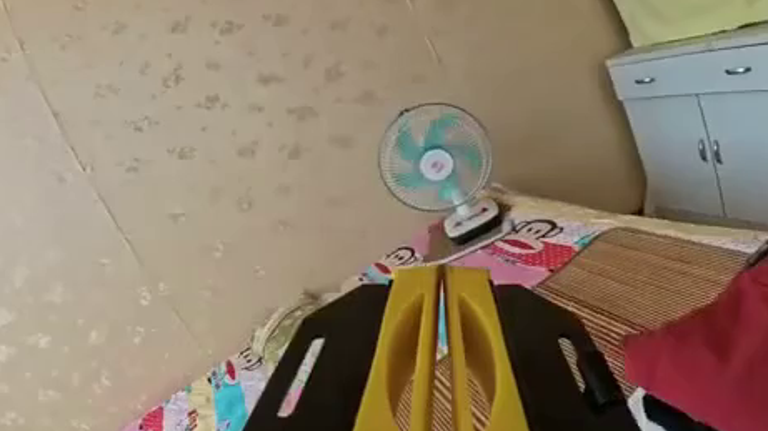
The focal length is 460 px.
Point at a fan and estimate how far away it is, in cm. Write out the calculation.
Location: (435, 158)
Opposite edges: (386, 185), (491, 164)
Size in the image = √((491 − 386)² + (185 − 164)²) = 107 px
True size ≈ 30.1 cm
Distance from the camera = focal length × true size ÷ size in the image = 460 × 30.1 ÷ 107 = 129.4 cm
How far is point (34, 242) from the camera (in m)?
1.101
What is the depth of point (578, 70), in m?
1.718
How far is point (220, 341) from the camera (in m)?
1.402
